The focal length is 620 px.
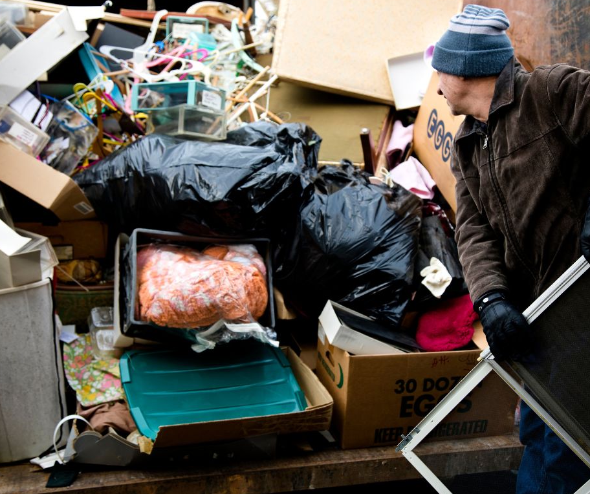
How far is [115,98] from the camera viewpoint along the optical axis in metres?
3.48

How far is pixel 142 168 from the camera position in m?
2.48

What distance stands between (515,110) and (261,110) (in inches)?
91.3

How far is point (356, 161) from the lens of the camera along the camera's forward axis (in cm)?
321

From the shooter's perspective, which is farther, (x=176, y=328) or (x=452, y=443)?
(x=176, y=328)

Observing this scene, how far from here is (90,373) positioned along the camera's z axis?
93.9 inches

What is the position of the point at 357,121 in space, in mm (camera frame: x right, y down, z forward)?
(344, -689, 3408)

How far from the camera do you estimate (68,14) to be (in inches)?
117

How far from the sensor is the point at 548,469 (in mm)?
1491

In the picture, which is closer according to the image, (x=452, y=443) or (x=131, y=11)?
(x=452, y=443)

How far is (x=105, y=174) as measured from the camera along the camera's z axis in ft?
8.26

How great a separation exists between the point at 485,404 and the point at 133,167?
1605 millimetres

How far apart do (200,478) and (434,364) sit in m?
0.92

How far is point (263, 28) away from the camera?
4.62 metres

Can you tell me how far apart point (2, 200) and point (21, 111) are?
54 cm

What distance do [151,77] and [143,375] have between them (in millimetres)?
1942

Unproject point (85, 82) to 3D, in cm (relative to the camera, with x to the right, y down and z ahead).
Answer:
(-119, -94, 353)

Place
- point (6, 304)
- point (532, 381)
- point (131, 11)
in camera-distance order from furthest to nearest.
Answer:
1. point (131, 11)
2. point (6, 304)
3. point (532, 381)

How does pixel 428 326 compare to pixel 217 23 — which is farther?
pixel 217 23

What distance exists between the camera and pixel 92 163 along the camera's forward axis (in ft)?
9.26

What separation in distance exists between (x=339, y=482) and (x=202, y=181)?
123cm

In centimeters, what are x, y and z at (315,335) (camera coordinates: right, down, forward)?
(9, 40, 281)

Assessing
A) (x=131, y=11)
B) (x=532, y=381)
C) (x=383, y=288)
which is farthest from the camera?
(x=131, y=11)
